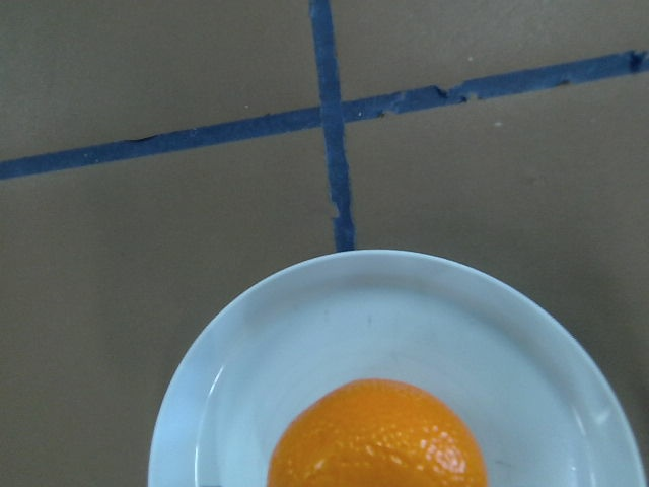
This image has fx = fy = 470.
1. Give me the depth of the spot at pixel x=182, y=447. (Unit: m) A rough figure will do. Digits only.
0.20
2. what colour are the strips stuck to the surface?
they're blue.
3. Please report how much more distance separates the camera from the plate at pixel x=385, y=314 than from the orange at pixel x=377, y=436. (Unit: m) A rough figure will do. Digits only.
0.04
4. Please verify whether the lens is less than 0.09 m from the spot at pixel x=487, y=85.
No.
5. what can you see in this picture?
an orange sits on a white plate, on a brownish-grey surface marked with crossing strips of blue tape.
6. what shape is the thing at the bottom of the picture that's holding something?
it's round.
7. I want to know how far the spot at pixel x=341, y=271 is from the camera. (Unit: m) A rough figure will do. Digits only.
0.20
